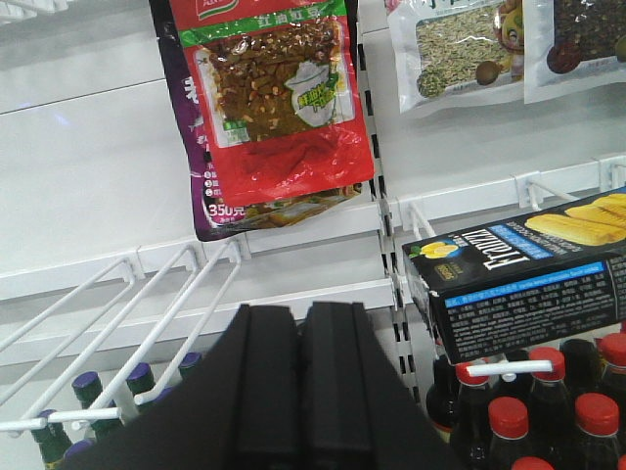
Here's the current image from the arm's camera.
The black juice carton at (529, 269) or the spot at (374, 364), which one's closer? The spot at (374, 364).
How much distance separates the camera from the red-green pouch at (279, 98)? About 42.4cm.
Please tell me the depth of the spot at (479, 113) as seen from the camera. About 52.9cm.
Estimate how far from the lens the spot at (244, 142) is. About 43.8cm.
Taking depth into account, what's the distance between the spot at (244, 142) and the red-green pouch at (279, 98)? About 5.1cm.
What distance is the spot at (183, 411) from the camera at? About 7.5cm.
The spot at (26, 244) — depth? About 57.8cm.
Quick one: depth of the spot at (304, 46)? About 41.7cm.
